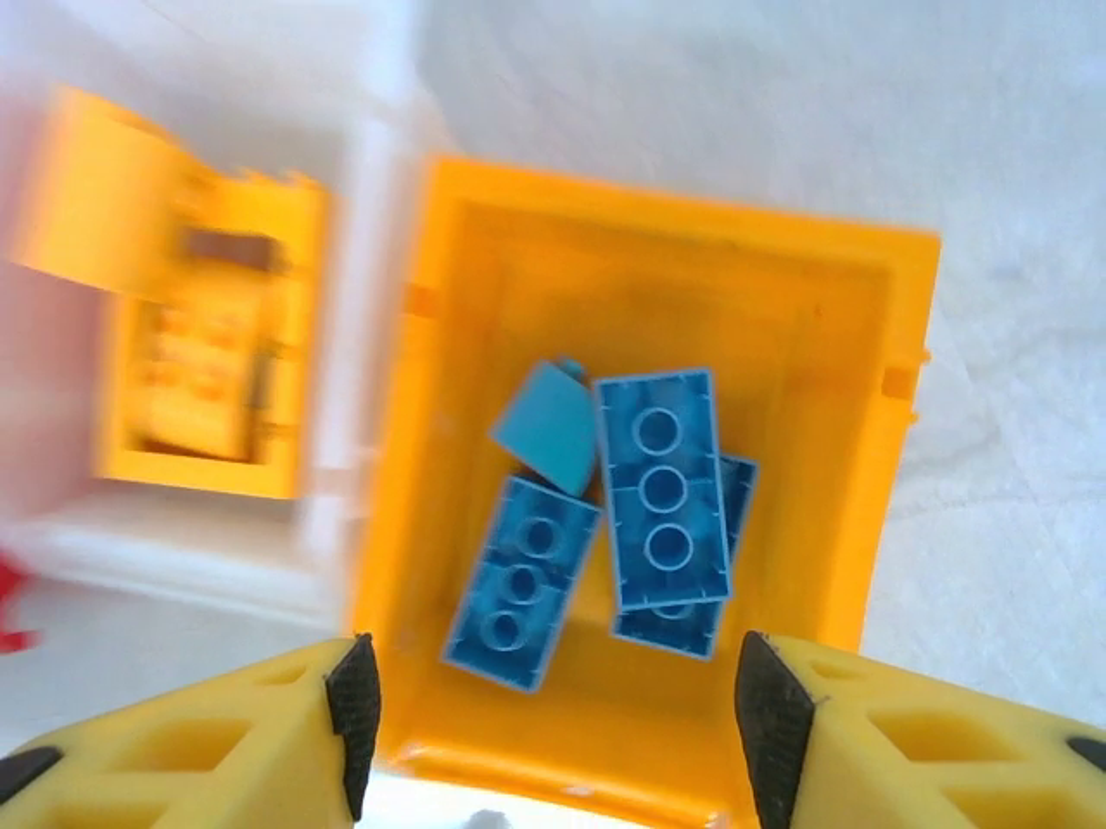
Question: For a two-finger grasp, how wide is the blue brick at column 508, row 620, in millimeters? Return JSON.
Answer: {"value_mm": 30}

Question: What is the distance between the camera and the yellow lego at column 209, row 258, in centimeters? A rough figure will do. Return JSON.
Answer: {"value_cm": 21}

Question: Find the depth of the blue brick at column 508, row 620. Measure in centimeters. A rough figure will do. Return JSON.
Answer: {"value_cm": 22}

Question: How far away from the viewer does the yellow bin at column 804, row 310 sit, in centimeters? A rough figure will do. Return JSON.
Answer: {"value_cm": 19}

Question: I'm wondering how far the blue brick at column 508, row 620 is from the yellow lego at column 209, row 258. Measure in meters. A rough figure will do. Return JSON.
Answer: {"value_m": 0.15}

